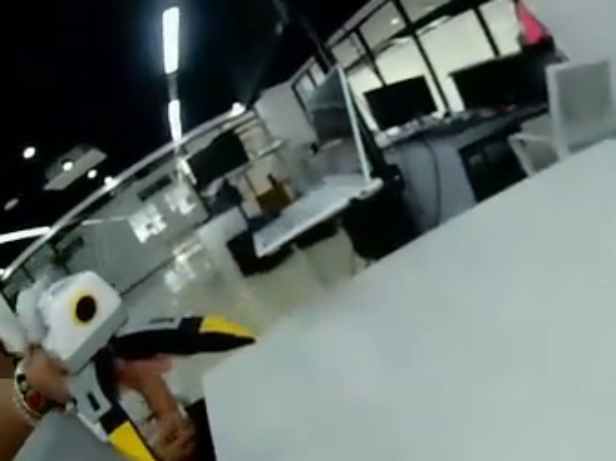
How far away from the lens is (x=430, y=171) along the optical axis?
2150 mm

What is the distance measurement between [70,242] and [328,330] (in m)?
5.56

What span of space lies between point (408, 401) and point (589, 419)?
0.17m

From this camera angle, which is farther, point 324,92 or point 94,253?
point 94,253

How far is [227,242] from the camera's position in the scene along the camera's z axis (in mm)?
3875

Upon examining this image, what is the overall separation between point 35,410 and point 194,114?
5.29m

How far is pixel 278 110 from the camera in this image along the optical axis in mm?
5330

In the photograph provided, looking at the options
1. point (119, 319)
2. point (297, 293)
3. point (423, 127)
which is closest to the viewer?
point (119, 319)

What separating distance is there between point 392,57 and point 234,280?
3.02 meters

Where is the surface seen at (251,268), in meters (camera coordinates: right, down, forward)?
(-0.580, 0.371, 3.941)

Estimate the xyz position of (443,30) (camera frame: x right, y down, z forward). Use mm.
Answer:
(1187, -2039, 3262)

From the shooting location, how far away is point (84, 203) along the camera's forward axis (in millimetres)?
4914

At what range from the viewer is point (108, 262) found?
502.1cm

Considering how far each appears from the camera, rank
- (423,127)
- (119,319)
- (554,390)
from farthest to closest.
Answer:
(423,127)
(119,319)
(554,390)

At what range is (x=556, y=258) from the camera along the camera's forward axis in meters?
0.42

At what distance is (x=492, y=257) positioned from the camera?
501 mm

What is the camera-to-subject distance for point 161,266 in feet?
16.79

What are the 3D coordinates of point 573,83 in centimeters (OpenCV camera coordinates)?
(101.8, -69.3, 124.3)

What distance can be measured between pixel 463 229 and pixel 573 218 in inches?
7.70

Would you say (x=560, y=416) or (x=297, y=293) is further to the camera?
(x=297, y=293)

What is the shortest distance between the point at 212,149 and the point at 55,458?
355.1 centimetres

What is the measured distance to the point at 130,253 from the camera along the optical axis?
5081 mm

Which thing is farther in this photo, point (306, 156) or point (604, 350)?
point (306, 156)
